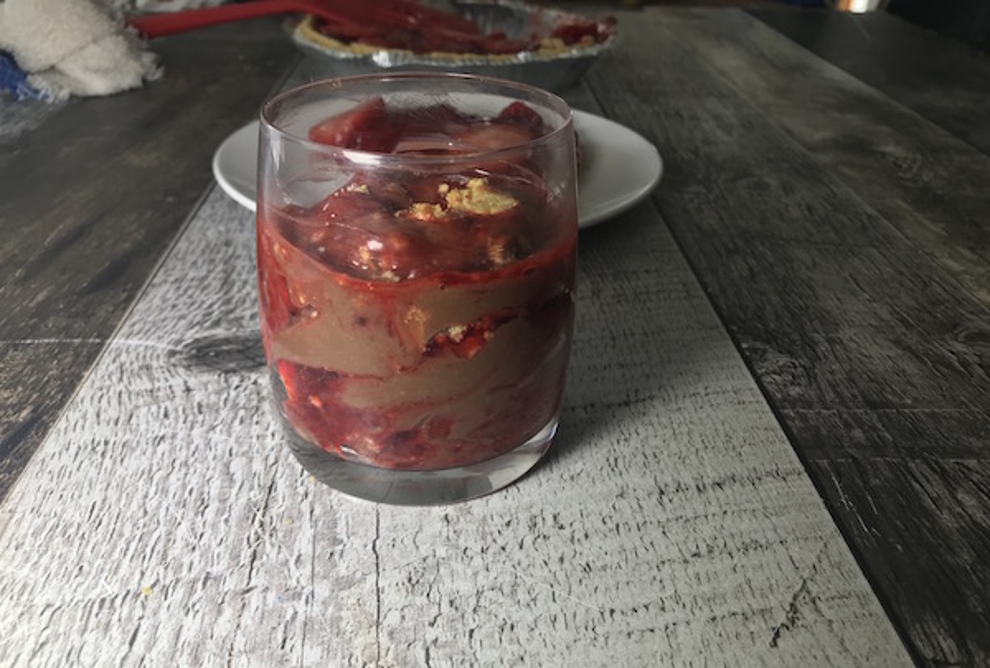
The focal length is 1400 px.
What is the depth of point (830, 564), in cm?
35.4
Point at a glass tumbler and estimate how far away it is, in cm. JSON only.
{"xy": [416, 281], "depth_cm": 33.9}
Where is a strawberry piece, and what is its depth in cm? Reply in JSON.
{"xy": [360, 129], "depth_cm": 39.0}
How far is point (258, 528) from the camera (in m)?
0.36
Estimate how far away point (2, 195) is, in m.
0.56
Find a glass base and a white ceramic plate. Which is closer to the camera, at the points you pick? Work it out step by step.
Glass base: at (421, 479), depth ≈ 36.4 cm
White ceramic plate: at (596, 180), depth ≈ 54.7 cm
Comparison: 36.4 < 54.7
Closer to the camera: glass base
